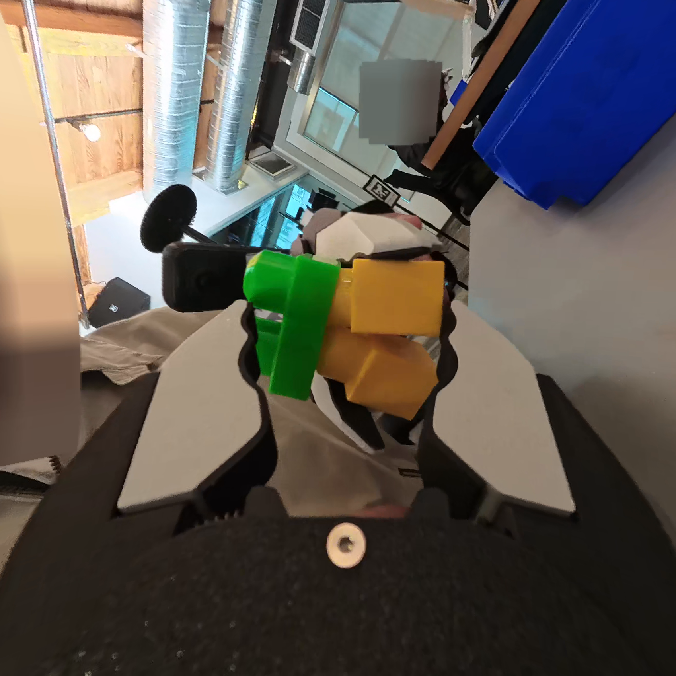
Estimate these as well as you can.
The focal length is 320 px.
The camera sees the green block seen at (299, 330) at a depth of 0.141 m.
The spot at (167, 130) sits deeper in the scene than the yellow blocks seen at (394, 301), by 2.564 m.
The spot at (546, 312) lies at a distance from the yellow blocks seen at (394, 301) of about 0.196 m.
Measured point to point, the green block seen at (299, 330) and the spot at (147, 147) are 3.635 m apart.
Between the spot at (524, 574) and the spot at (147, 147), the one closer to the camera is the spot at (524, 574).
The spot at (344, 117) is at a depth of 4.601 m.
The spot at (546, 312) has a depth from the camera of 0.255 m.
For the spot at (223, 6) versus the spot at (508, 315), closer to the camera is the spot at (508, 315).
